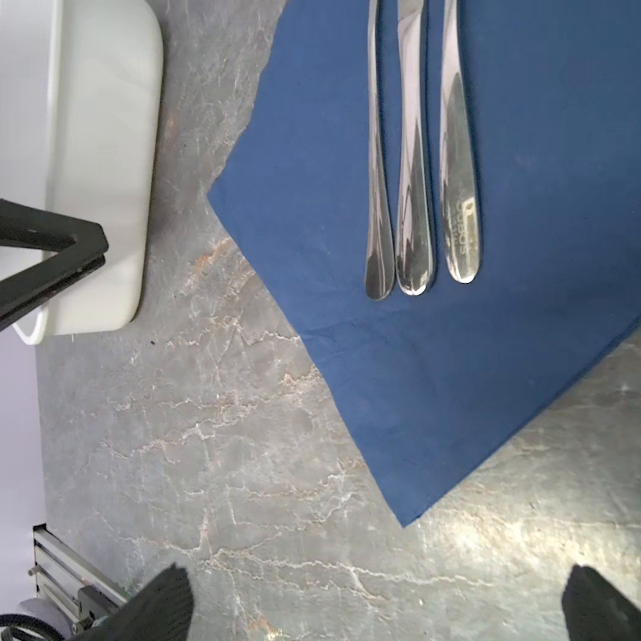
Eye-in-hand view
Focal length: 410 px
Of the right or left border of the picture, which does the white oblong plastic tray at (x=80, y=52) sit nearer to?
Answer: left
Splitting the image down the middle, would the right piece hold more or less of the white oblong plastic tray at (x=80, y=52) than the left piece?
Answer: less
